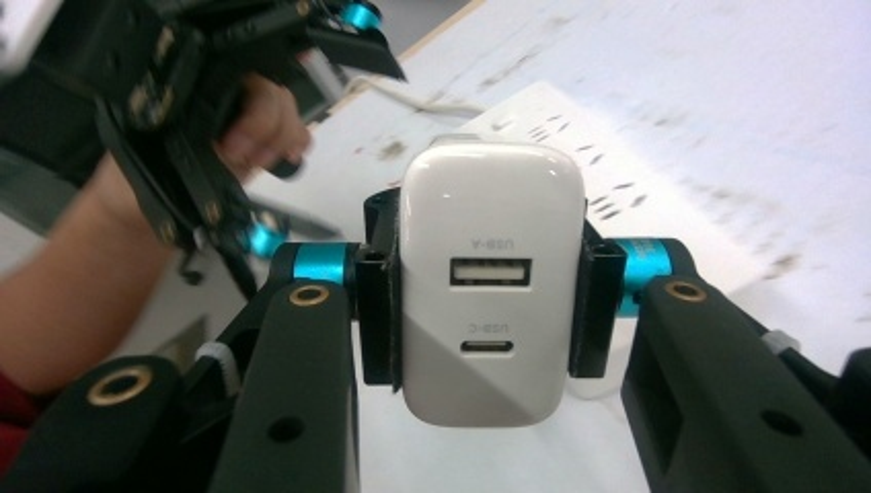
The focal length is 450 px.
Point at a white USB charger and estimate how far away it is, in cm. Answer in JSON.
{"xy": [487, 206], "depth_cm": 8.6}
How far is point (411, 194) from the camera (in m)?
0.09
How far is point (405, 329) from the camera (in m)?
0.09
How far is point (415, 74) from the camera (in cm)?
51.9
